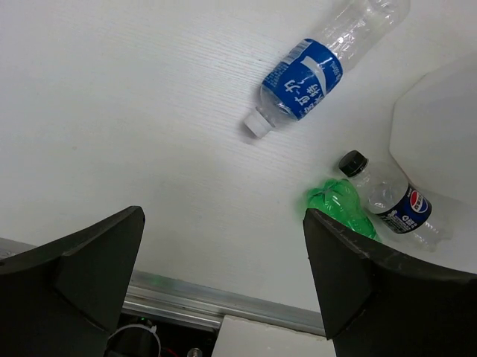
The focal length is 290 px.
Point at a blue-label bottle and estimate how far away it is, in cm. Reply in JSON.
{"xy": [305, 78], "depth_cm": 29.3}
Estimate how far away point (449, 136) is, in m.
0.276
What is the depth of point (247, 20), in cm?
34.3
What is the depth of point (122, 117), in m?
0.342
